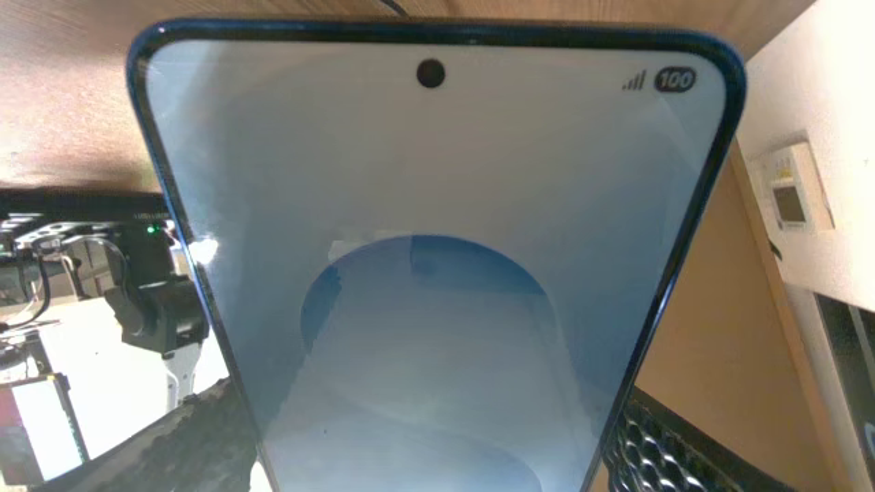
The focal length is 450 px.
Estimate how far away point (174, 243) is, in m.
0.522
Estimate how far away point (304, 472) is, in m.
0.101
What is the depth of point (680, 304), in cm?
80.1
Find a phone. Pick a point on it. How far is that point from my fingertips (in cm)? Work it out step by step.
Where the fingertips would meet: at (433, 403), depth ~ 9.5 cm
Phone: at (439, 178), depth ~ 6.4 cm
Forward = object depth - fingertip depth = 6.4 - 9.5 = -3.1 cm
Right of the fingertips ~ 0.1 cm
Down from the fingertips ~ -4.4 cm
Distance = sqrt(forward**2 + right**2 + down**2) = sqrt((-3.1)**2 + 0.1**2 + (-4.4)**2) = 5.4 cm
